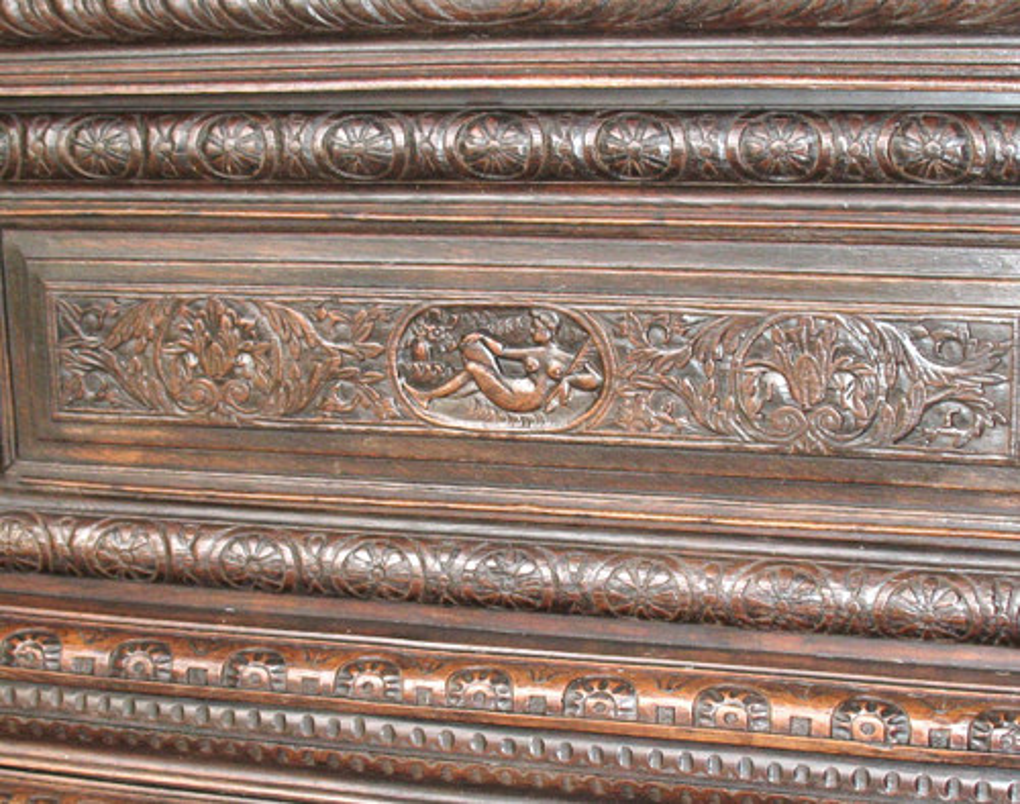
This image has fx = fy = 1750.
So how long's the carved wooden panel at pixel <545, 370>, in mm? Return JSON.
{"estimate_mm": 632}

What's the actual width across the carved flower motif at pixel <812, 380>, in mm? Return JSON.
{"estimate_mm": 100}

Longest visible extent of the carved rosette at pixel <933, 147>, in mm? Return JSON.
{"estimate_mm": 66}

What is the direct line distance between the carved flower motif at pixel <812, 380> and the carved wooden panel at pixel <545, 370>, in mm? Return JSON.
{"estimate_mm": 175}

